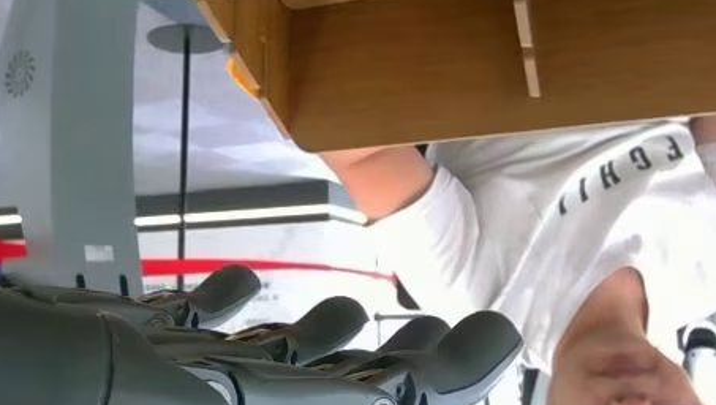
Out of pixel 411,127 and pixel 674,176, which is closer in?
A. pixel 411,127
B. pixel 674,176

A

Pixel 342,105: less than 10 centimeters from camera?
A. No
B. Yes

A

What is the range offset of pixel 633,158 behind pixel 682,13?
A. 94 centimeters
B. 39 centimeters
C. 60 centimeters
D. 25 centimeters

C

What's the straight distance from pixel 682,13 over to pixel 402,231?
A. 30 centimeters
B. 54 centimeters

B

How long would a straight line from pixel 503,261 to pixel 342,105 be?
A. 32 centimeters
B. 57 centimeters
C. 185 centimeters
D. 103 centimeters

B

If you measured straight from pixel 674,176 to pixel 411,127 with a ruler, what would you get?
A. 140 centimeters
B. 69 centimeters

B

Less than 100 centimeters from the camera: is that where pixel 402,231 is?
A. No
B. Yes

B

